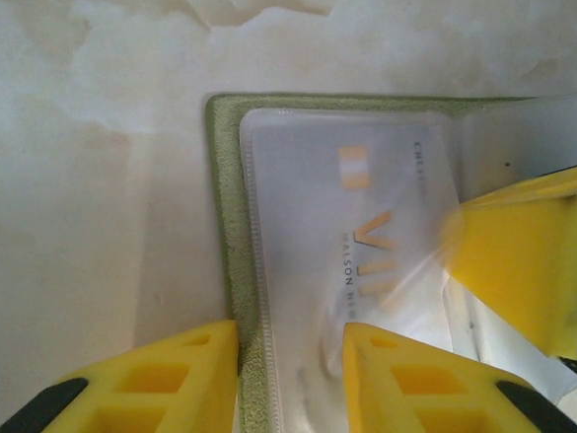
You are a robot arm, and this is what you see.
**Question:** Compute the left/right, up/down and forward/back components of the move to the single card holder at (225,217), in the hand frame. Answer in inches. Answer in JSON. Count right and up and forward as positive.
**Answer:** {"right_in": -0.6, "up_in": 1.1, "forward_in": 0.5}

